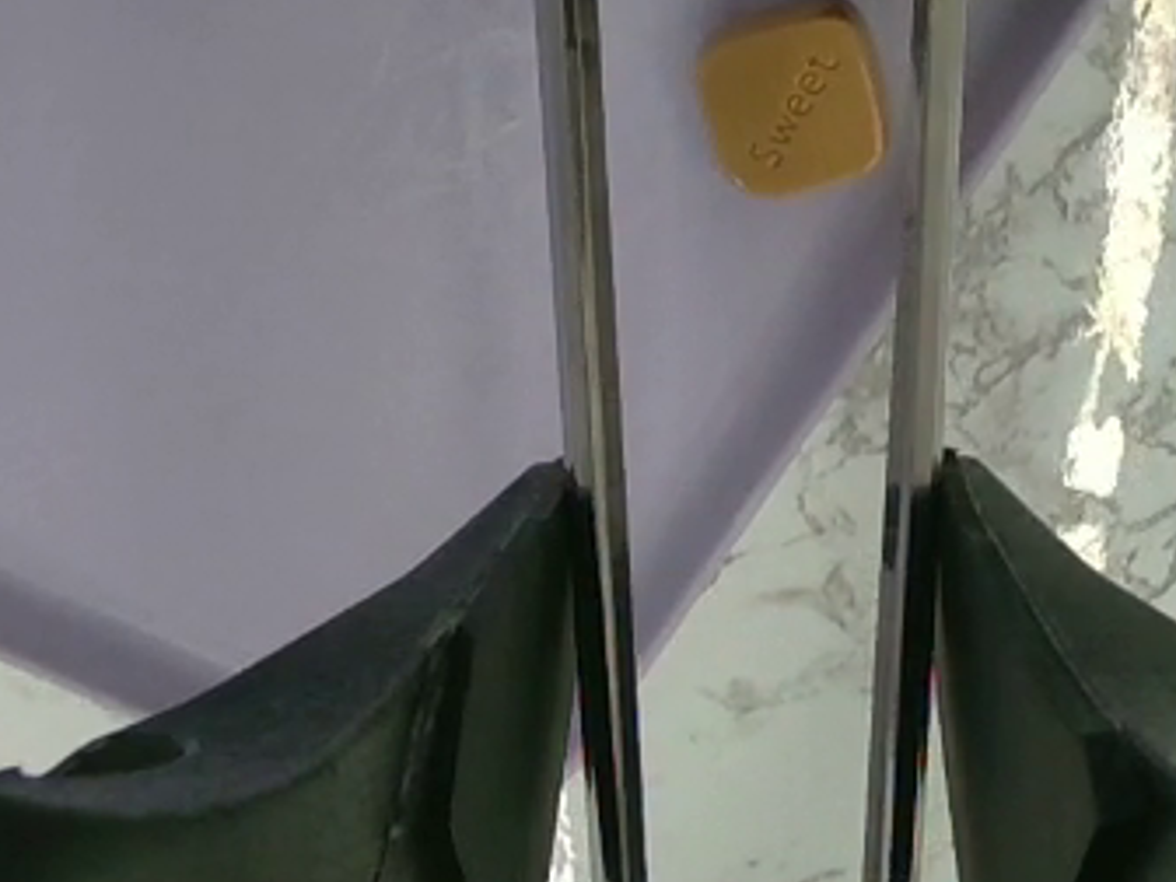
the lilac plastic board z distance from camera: 9 inches
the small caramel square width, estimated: 1 inch
